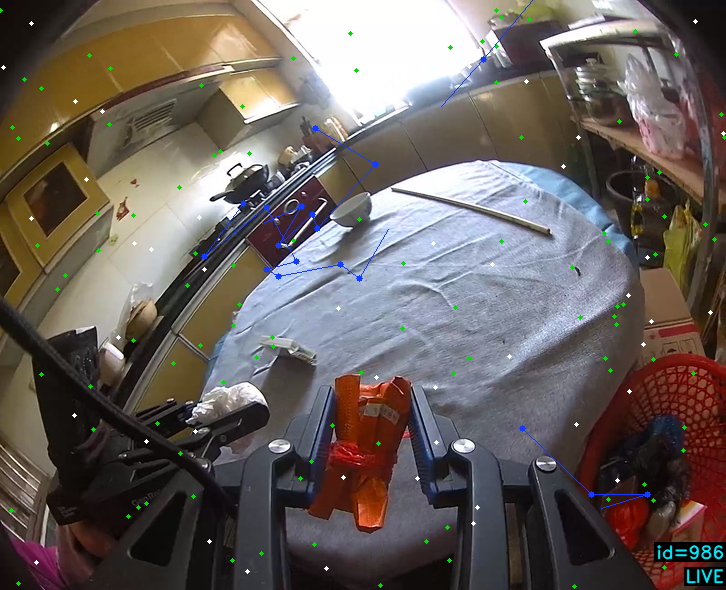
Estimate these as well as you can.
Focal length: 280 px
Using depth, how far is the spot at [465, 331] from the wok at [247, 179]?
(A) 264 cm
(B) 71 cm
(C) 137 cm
C
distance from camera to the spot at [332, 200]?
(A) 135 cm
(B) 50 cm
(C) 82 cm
A
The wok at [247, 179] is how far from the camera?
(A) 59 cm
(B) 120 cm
B
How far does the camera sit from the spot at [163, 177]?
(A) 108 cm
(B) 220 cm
A
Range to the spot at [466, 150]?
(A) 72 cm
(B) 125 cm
B
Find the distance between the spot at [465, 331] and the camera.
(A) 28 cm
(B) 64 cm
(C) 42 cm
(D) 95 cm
A
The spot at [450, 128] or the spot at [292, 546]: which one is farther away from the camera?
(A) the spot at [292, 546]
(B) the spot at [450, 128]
B
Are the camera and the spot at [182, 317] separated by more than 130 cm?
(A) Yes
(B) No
B
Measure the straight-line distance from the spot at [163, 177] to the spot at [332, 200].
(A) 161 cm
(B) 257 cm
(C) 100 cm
C
